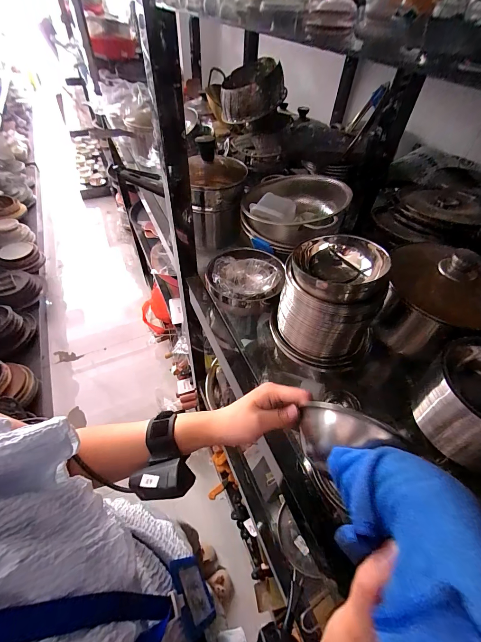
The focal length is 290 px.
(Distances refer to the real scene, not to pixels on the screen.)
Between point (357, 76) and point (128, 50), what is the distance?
1064 millimetres

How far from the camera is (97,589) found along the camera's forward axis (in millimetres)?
186

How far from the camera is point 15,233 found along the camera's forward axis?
204.9 cm

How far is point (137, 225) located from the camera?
4.901 feet

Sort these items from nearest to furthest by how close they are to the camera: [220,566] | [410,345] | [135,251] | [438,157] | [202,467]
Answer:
[410,345], [438,157], [220,566], [202,467], [135,251]

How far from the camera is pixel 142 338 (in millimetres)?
1747

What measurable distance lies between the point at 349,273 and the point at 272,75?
52.9 centimetres

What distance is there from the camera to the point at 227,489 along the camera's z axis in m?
1.165

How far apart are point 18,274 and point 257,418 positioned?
2073 millimetres

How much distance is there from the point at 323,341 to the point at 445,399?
0.548ft

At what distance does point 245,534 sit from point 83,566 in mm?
1056

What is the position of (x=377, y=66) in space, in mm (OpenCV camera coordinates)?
(494, -914, 1033)

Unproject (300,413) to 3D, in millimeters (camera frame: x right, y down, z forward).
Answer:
(60, 93, 287)

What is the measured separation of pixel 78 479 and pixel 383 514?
215mm

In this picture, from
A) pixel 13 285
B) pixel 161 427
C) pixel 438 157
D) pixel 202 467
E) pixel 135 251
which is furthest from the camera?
pixel 135 251

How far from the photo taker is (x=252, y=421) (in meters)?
0.292

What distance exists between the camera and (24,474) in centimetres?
19.0

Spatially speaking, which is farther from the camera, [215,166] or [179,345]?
[179,345]

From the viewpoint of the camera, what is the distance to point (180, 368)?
1.409 meters

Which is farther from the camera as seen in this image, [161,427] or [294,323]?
[294,323]

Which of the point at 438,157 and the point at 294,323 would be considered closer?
the point at 294,323

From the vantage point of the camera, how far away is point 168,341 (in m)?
1.670

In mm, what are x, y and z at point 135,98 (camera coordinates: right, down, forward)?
(-402, -853, 1100)
